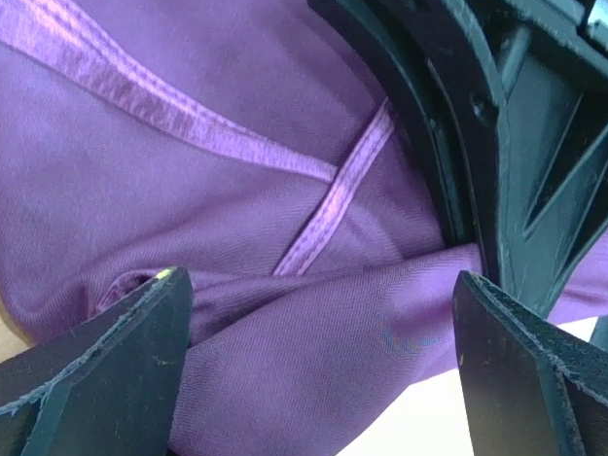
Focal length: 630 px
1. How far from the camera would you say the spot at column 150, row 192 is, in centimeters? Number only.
17.3
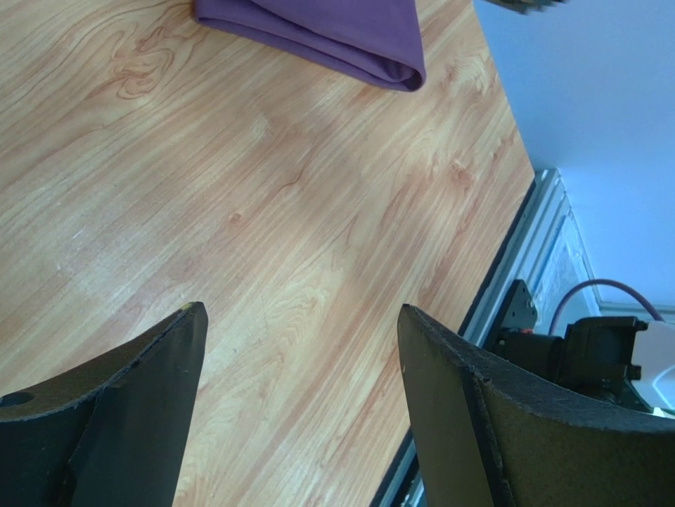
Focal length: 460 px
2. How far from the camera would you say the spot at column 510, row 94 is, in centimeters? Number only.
64.7
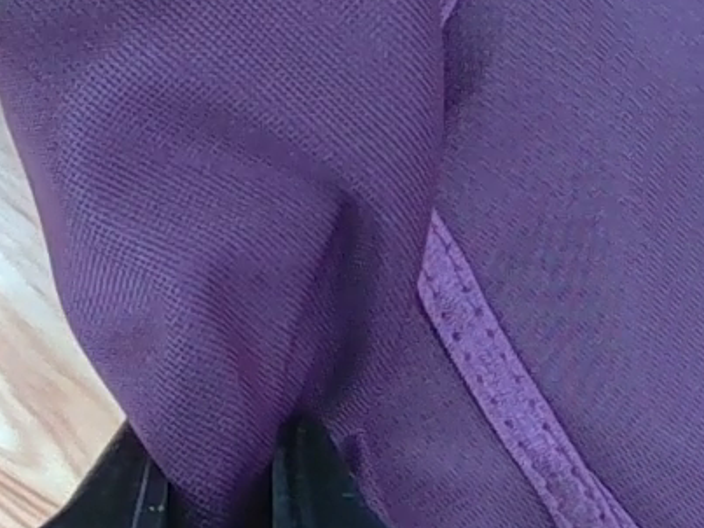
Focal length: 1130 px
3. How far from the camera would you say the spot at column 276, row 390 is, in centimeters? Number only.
12.9
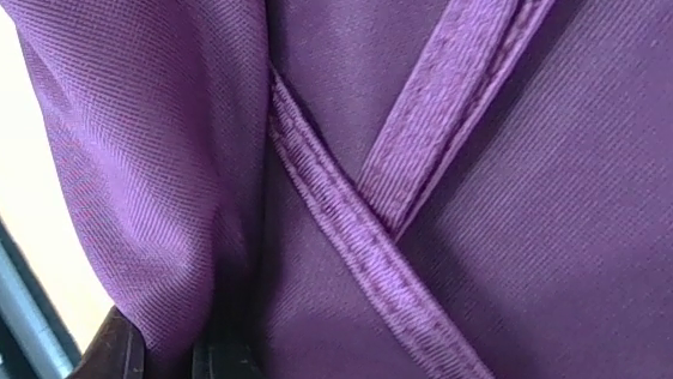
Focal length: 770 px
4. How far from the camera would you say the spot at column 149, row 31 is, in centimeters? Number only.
10.4
